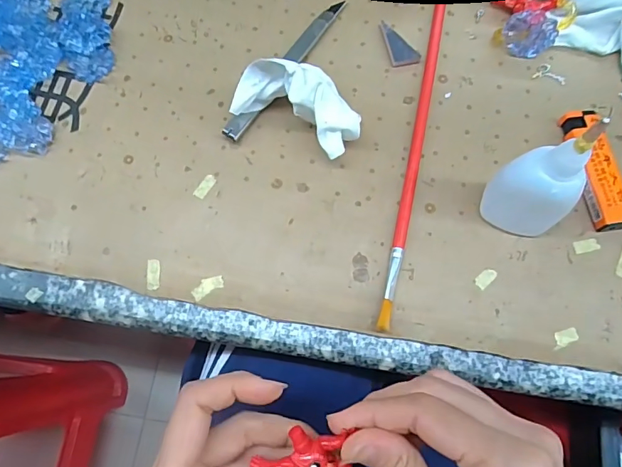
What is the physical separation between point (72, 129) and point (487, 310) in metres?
0.29

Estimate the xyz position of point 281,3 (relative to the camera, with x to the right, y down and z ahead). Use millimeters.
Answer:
(-22, -174, 341)

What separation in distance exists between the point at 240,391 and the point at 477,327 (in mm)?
144

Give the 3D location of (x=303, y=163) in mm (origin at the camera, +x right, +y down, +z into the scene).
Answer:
(-5, -46, 300)

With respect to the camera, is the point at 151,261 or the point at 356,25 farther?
the point at 356,25

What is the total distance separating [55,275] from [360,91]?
9.23 inches

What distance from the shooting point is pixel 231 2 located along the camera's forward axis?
34.1 centimetres

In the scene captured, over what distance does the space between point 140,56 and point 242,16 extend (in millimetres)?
80

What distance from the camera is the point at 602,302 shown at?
0.893 feet

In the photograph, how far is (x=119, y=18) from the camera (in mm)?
336

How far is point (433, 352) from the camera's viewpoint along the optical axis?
0.27m

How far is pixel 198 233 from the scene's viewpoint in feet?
0.94

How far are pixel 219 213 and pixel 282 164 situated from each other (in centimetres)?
5.2

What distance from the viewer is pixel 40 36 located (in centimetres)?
31.0

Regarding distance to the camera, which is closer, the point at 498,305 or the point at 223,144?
the point at 498,305

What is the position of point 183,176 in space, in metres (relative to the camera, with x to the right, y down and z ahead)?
(-0.083, -0.037, 0.296)

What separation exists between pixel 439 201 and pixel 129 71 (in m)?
0.23

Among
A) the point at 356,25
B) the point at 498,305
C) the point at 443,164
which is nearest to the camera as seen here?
the point at 498,305

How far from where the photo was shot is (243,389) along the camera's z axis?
21.2 cm

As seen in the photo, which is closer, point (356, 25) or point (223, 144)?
point (223, 144)

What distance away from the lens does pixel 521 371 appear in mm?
269

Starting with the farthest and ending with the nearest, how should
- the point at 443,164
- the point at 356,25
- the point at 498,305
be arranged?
the point at 356,25 > the point at 443,164 > the point at 498,305

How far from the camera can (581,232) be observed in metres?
0.28
